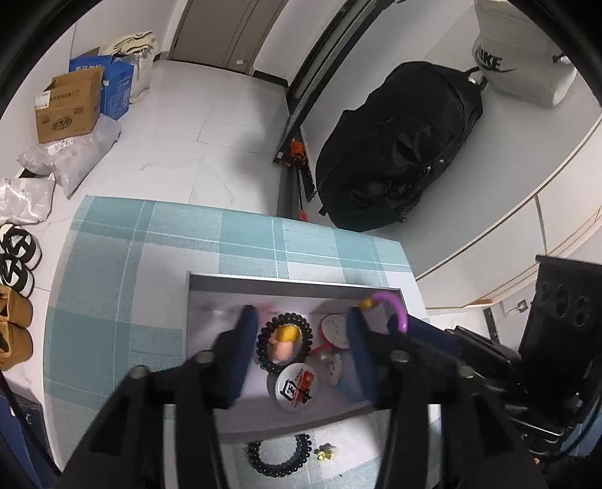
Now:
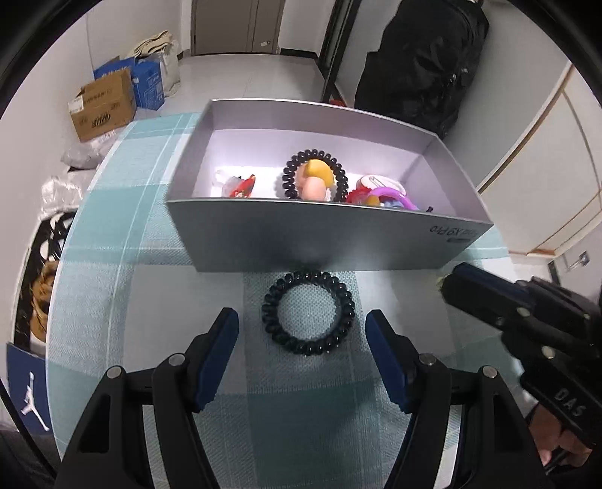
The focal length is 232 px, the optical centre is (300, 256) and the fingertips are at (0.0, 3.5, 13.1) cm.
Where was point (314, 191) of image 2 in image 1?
[283, 352]
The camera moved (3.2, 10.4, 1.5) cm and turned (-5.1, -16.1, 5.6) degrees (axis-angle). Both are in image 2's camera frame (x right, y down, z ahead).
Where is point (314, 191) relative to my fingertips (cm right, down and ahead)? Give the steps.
Match in image 1: (283, 352)
Lens distortion: small
Corrected for the turn = (283, 352) rotated by (5.1, 16.1, -5.6) degrees = (357, 329)
Parallax in y = 329 - 191 = 138 px
Pixels from centre = 329 - 256 = 73 px
Depth = (focal length × move down - pixels from centre × move ahead) / parallax = (232 × 10.4 - 73 × 1.5) / 138 = (2412.8 - 109.5) / 138 = 2303.3 / 138 = 16.7 cm
Right of the camera = (x - centre x) × depth / focal length = (314 - 300) × 16.7 / 232 = 1.0 cm
Down from the camera = (y - centre y) × depth / focal length = (191 - 256) × 16.7 / 232 = -4.7 cm
From the fingertips = (right, down, depth) - fingertips = (1.0, -4.7, 16.7) - (0.0, 3.5, 13.1) = (1.0, -8.2, 3.6) cm
If I closed now, would that point be between the fingertips? no
